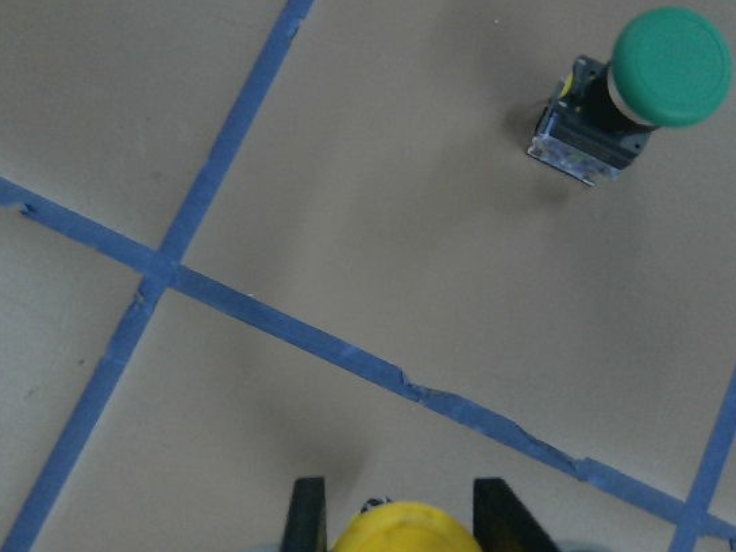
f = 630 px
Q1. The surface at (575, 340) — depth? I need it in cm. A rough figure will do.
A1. 26 cm

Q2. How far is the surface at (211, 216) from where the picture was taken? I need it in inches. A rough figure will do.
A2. 10 in

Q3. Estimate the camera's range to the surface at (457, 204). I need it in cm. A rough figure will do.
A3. 26 cm

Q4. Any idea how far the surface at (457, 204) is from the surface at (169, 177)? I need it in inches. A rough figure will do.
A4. 5 in

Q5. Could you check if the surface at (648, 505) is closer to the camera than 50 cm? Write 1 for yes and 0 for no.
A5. 1

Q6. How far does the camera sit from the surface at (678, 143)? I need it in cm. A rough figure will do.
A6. 27 cm

